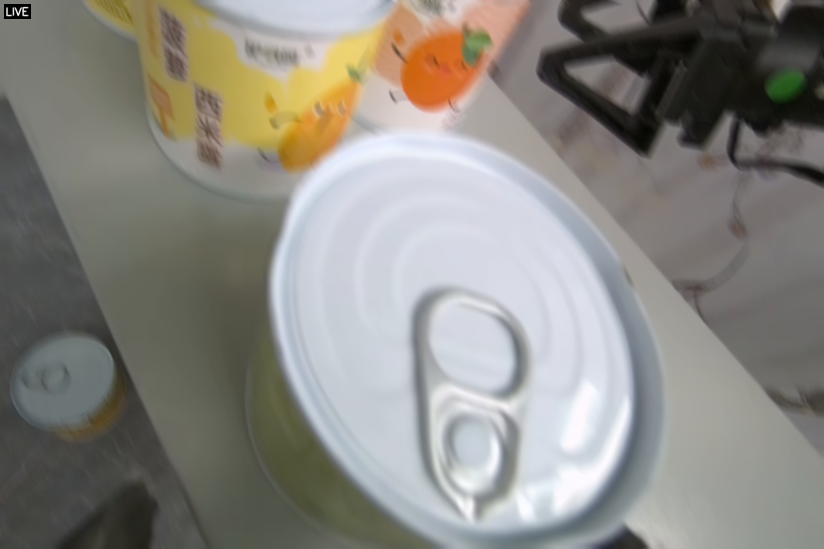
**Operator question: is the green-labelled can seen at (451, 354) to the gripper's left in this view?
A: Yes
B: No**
B

